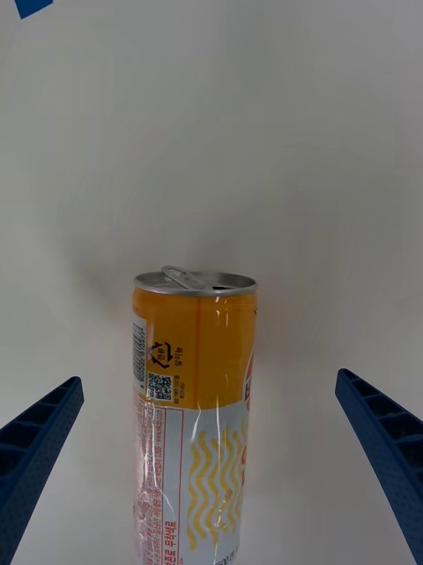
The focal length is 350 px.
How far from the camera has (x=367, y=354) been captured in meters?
0.165

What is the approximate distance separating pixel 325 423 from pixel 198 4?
0.207 m

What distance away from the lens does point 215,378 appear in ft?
0.425

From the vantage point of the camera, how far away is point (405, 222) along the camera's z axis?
0.153 meters

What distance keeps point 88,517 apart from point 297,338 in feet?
0.559

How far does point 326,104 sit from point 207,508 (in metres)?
0.179

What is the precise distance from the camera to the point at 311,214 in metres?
0.160

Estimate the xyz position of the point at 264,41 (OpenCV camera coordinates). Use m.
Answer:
(0.025, -0.108, 0.152)

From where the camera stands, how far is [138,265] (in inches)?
7.04

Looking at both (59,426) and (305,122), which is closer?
(59,426)

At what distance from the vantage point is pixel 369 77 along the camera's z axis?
147 millimetres

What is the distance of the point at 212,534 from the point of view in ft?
0.469

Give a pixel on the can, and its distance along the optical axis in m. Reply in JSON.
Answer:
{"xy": [196, 415], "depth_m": 0.131}

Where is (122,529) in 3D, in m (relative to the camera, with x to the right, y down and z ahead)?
(-0.052, 0.148, 0.207)

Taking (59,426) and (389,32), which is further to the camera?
(389,32)

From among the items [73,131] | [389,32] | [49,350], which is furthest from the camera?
[49,350]

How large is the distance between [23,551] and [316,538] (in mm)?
187

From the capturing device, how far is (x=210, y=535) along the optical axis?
0.468 feet
